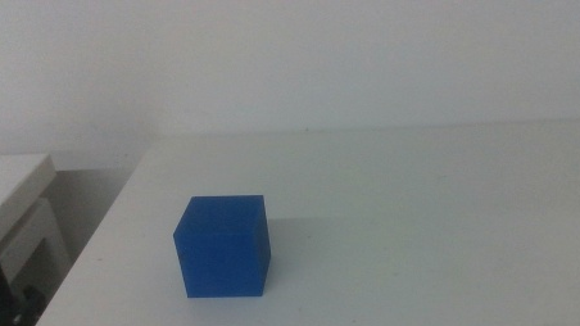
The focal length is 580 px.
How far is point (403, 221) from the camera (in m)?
0.468
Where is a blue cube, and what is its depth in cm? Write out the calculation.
Position in the image: (221, 231)
Endpoints: (220, 197), (223, 296)
Size in pixels = sqrt((223 - 220)^2 + (296 - 197)^2) = 99 px
Actual size ≈ 6.7 cm
Depth = focal length * actual size / size in pixels = 580 * 6.7 / 99 = 39.3 cm
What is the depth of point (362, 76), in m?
0.600
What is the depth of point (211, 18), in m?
0.572
